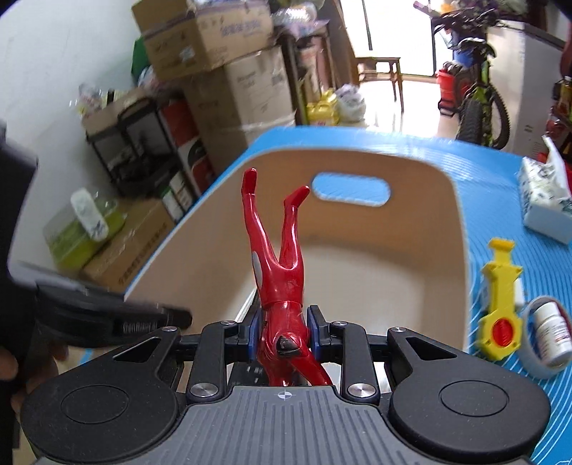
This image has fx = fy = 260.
Does the camera see the spot at pixel <182, 66> from a shorter distance than the spot at pixel <118, 225>?
1. Yes
2. No
Answer: 1
What's the distance between the spot at pixel <190, 132> and the spot at pixel <118, 225>?
1. 72 cm
2. 50 cm
Answer: 2
When you look at this photo, can you tell me which of the two, the spot at pixel <404, 143> or the spot at pixel <190, 132>, is positioned farther away from the camera that took it?
1. the spot at pixel <190, 132>
2. the spot at pixel <404, 143>
Answer: 1
Which has the lower depth value, the spot at pixel <472, 133> or the spot at pixel <165, 258>?
1. the spot at pixel <472, 133>
2. the spot at pixel <165, 258>
Answer: 2
40 cm: is the spot at pixel <491, 243> farther than that from the camera?
1. No
2. Yes
Answer: 1
Can you estimate how far the spot at pixel <491, 243> is from the spot at pixel <165, 258>?
1. 30 cm
2. 15 cm
Answer: 1
